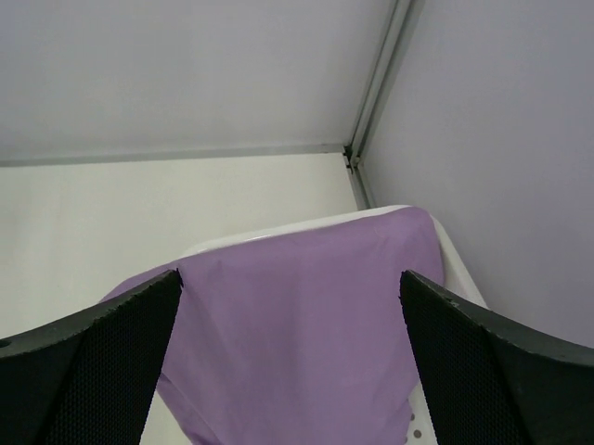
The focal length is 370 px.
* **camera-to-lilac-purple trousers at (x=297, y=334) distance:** 0.29 metres
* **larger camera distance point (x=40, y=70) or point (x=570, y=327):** point (x=40, y=70)
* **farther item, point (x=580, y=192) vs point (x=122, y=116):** point (x=122, y=116)
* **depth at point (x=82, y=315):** 0.10 metres
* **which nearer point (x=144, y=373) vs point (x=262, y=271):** point (x=144, y=373)
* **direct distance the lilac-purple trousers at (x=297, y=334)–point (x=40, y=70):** 0.48 metres
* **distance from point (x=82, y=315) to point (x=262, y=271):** 0.18 metres
